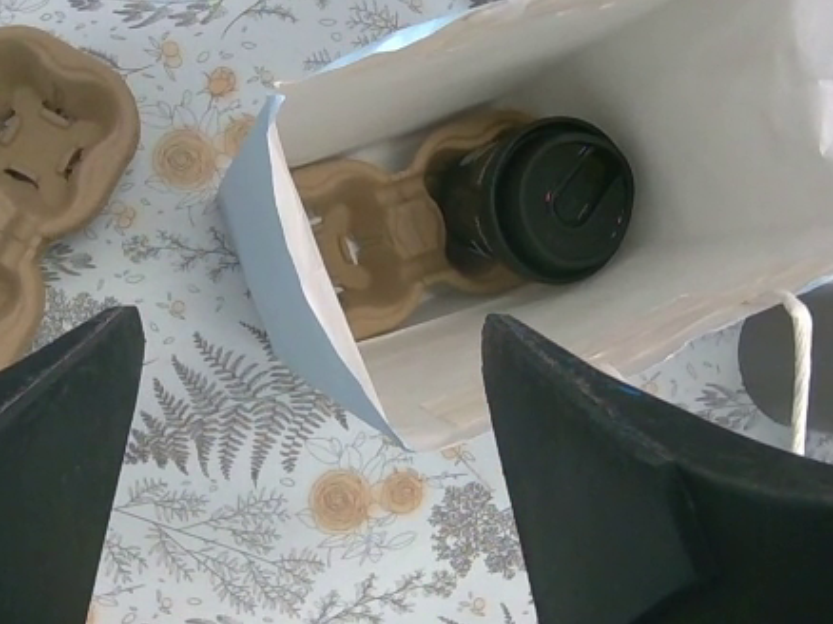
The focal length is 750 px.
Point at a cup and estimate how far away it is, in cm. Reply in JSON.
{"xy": [535, 202], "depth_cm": 37.5}
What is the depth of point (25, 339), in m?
0.40
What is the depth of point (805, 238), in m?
0.28
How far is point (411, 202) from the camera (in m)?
0.45
